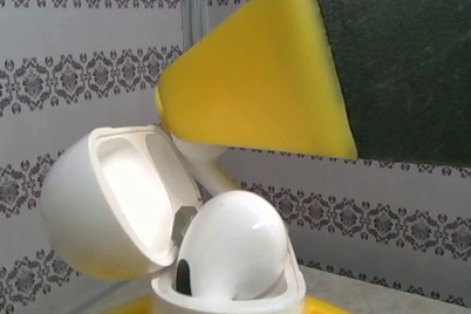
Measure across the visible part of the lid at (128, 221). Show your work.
Actual size ≈ 2.1 cm
Endpoints: (81, 140), (156, 270)
Apparent size = √((156 − 81)² + (270 − 140)²) = 150 px
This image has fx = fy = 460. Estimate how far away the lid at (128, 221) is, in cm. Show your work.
Depth = focal length × actual size / apparent size = 460 × 2.1 / 150 = 6.4 cm
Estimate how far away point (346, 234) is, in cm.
80.3
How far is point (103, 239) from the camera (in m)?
0.06
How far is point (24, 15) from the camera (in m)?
0.60
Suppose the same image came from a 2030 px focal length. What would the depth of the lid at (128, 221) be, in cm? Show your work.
Depth = focal length × actual size / apparent size = 2030 × 2.1 / 150 = 28.4 cm
